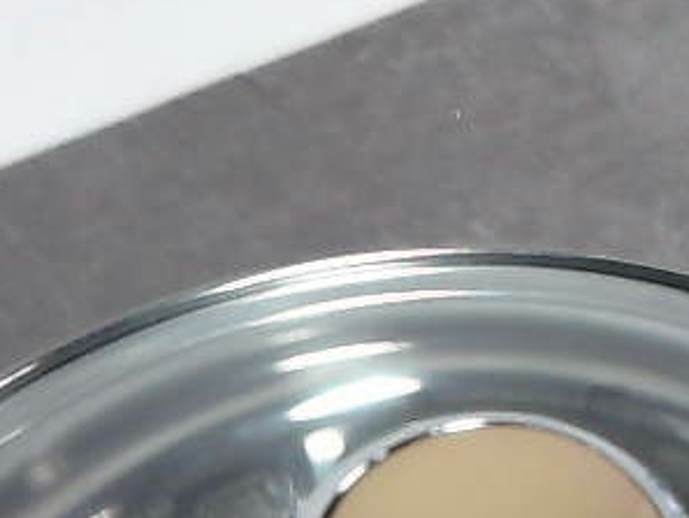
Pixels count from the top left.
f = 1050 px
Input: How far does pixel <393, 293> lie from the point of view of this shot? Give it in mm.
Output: 189mm
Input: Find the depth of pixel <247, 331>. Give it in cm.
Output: 18.8cm
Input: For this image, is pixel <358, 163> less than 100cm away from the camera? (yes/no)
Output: yes
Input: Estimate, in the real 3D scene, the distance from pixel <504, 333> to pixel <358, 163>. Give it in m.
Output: 0.374m
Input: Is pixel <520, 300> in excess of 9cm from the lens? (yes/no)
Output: yes
